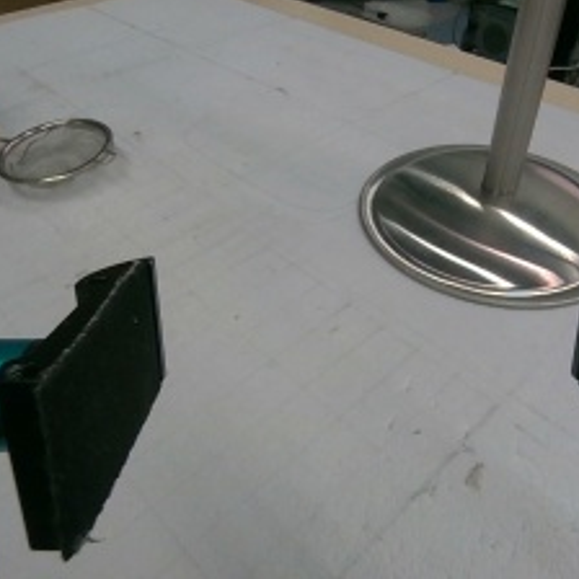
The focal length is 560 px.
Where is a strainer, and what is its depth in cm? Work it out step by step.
Location: (55, 151)
Edge pixels: (1, 175), (107, 126)
Apparent size = √((107 − 1)² + (175 − 126)²) = 117 px
Actual size ≈ 7.3 cm
Depth = focal length × actual size / apparent size = 560 × 7.3 / 117 = 34.9 cm
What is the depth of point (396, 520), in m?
0.19
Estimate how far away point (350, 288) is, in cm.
27.1
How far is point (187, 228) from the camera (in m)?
0.31
